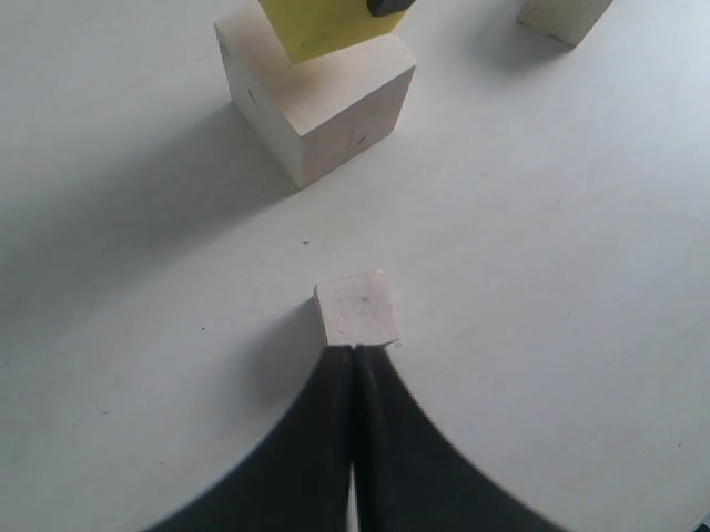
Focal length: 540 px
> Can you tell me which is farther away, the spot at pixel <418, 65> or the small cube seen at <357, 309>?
The spot at pixel <418, 65>.
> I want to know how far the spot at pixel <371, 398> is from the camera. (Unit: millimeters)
92 millimeters.
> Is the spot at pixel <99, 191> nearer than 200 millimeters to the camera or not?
No.
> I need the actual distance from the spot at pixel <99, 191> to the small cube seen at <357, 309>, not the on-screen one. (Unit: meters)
0.181 meters.
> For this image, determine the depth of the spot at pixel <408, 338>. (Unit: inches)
13.2 inches.
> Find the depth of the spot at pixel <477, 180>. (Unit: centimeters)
36.9 centimeters.
